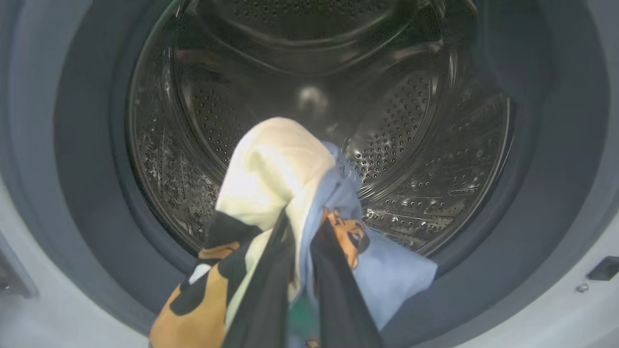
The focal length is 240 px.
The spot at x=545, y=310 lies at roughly 16.9 centimeters from the camera.
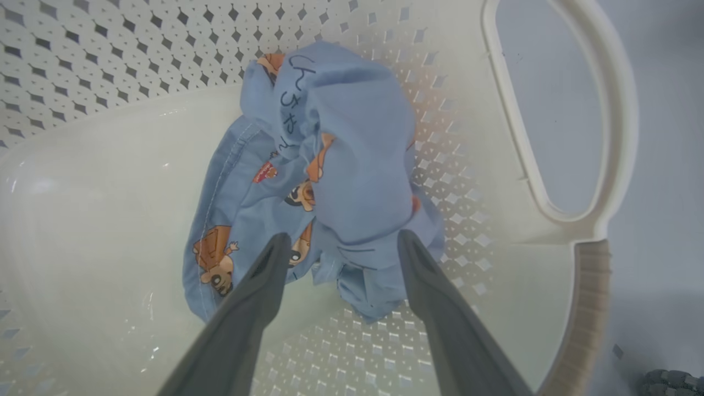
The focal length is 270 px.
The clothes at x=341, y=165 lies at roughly 12.1 centimeters from the camera.
